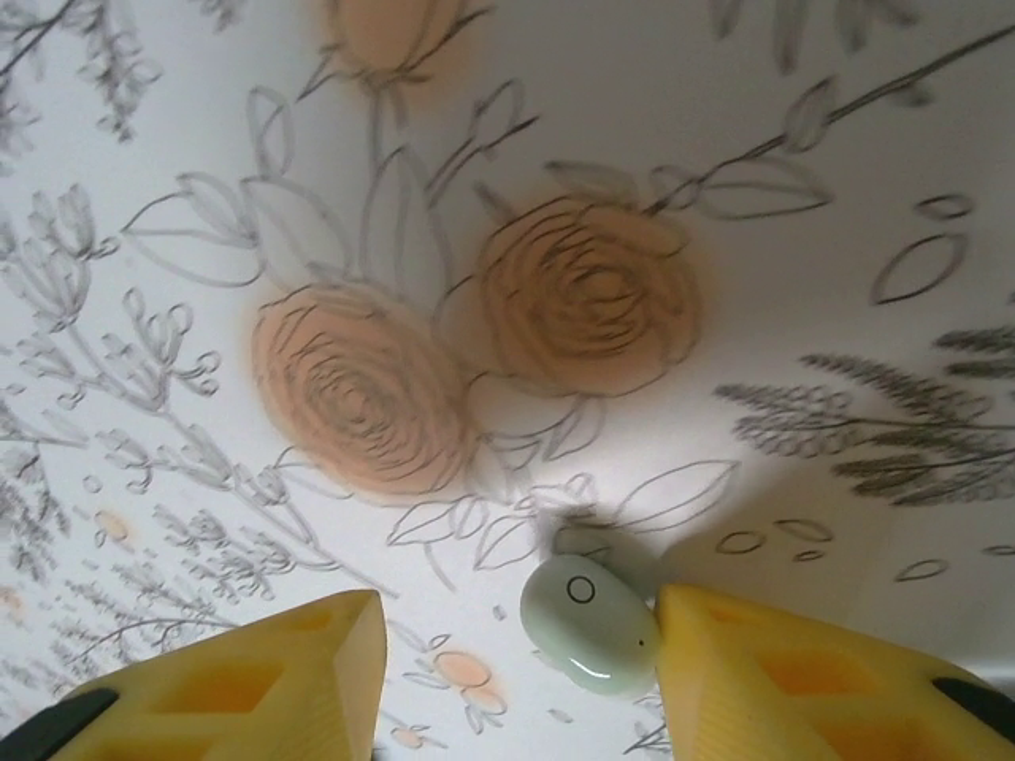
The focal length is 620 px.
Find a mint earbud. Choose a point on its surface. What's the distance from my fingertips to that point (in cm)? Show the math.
Where the fingertips would meet: at (520, 615), depth ≈ 9.3 cm
Mint earbud: at (590, 623), depth ≈ 8.8 cm
Ahead = object depth − fingertip depth = 8.8 − 9.3 = -0.5 cm
Right of the fingertips ≈ 1.0 cm
Down from the fingertips ≈ -0.1 cm
Straight-line distance = √(ahead² + right² + down²) = √((-0.5)² + 1.0² + (-0.1)²) = 1.1 cm
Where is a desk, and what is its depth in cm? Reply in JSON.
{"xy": [762, 191], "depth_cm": 6.1}
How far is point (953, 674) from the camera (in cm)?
6.3
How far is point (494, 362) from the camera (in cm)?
8.3
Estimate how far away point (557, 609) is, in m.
0.090
